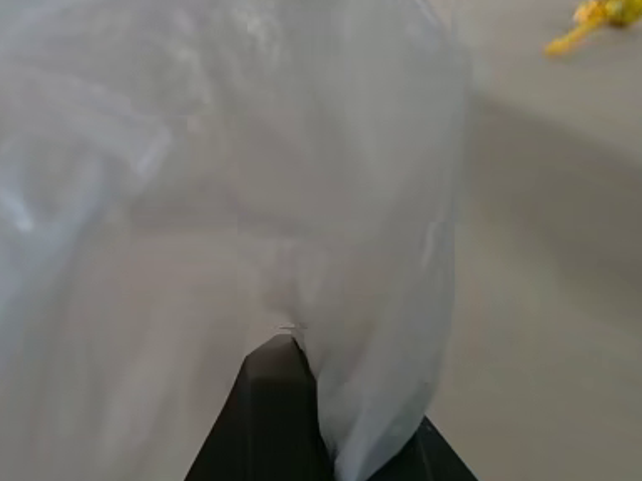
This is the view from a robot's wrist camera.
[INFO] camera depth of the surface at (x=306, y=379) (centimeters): 6.9
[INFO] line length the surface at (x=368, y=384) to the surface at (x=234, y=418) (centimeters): 1.4
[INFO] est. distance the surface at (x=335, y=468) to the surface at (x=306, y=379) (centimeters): 1.0
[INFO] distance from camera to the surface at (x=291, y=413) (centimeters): 6.6
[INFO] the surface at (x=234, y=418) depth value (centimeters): 6.5
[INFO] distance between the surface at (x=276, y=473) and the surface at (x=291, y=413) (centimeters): 0.7
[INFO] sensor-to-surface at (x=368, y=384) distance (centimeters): 6.7
